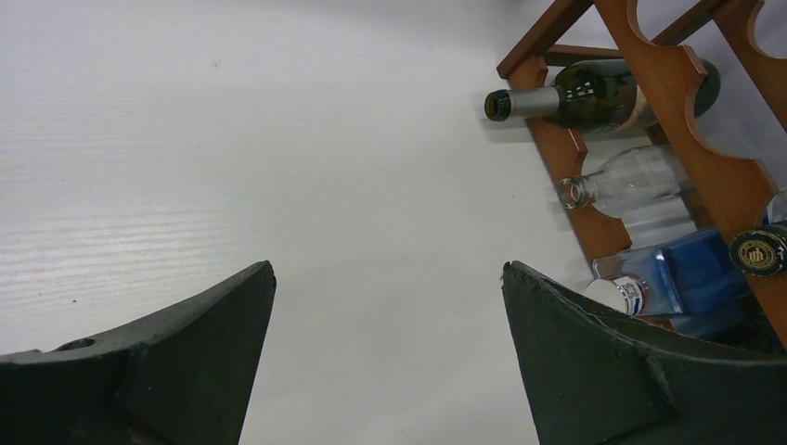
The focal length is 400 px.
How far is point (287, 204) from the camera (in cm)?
28.6
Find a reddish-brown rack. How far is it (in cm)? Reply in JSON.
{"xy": [736, 189], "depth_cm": 27.3}
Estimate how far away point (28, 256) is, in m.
0.22
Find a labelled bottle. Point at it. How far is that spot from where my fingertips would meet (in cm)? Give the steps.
Where the fingertips would meet: at (387, 269), depth ≈ 15.0 cm
Labelled bottle: at (667, 280), depth ≈ 28.7 cm
Ahead = object depth - fingertip depth = 28.7 - 15.0 = 13.7 cm
Right of the fingertips ≈ 20.1 cm
Down from the fingertips ≈ 2.4 cm
Straight-line distance = √(ahead² + right² + down²) = √(13.7² + 20.1² + 2.4²) = 24.4 cm
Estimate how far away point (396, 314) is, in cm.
28.8
